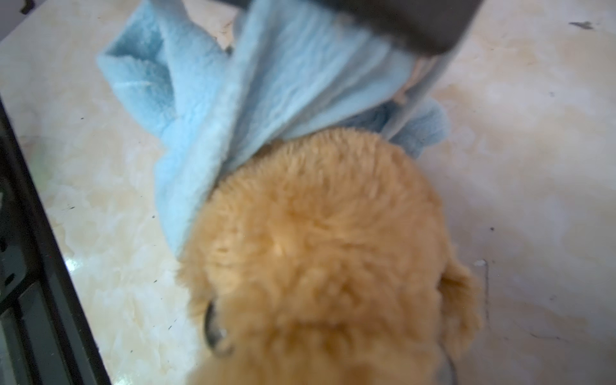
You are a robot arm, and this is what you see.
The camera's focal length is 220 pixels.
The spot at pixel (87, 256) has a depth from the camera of 0.188 metres.
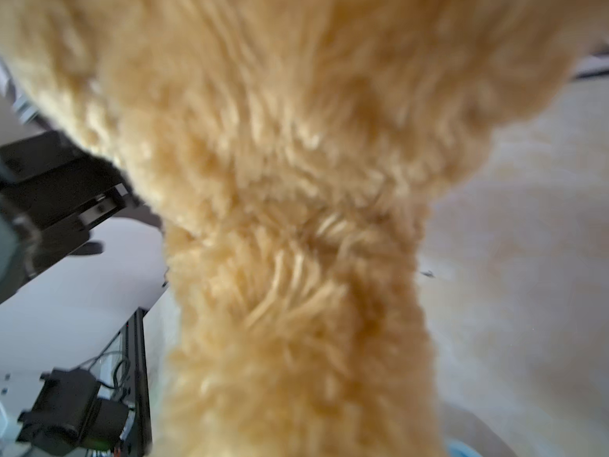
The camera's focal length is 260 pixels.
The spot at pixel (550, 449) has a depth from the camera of 0.192 metres.
